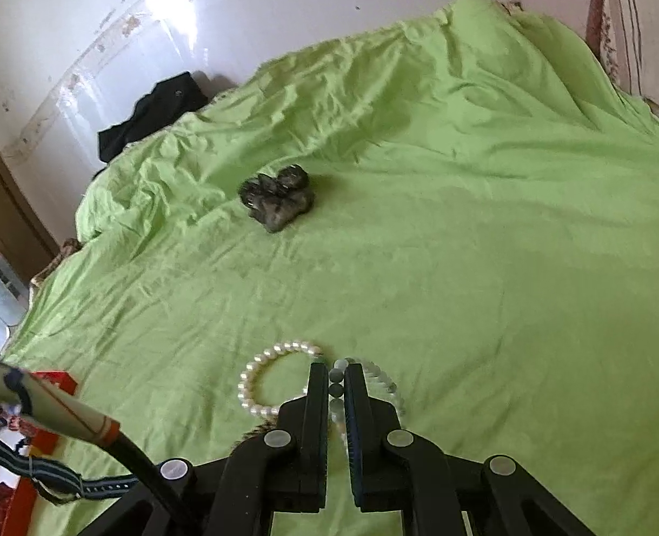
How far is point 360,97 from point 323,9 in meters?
0.39

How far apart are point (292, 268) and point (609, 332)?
0.924ft

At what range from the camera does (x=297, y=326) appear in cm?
27.0

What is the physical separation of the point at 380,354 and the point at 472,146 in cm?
26.1

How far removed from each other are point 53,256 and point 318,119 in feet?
4.23

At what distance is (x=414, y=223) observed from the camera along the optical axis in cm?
31.3

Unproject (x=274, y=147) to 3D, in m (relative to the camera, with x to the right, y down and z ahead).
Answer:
(-0.084, -0.185, 0.483)

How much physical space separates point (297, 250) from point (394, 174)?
0.515ft

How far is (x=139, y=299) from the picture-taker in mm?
414

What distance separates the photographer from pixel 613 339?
144mm

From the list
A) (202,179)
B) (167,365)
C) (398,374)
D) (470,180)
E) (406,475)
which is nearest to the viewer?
(406,475)

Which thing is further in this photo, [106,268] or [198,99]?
[198,99]

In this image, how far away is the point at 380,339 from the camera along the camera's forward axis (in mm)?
229

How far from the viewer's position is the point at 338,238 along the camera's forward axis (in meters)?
0.34

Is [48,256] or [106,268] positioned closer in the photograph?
[106,268]

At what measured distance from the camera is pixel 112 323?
39.9 cm

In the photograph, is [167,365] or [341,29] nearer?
[167,365]

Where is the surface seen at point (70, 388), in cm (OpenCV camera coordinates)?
(-32.9, 14.6, 30.4)

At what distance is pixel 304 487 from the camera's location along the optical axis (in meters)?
0.06

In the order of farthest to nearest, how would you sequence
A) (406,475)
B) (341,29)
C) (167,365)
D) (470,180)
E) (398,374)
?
(341,29), (470,180), (167,365), (398,374), (406,475)

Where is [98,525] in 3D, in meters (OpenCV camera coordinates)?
(-0.047, 0.051, 0.039)

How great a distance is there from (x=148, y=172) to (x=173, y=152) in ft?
0.23

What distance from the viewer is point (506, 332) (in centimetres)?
18.8
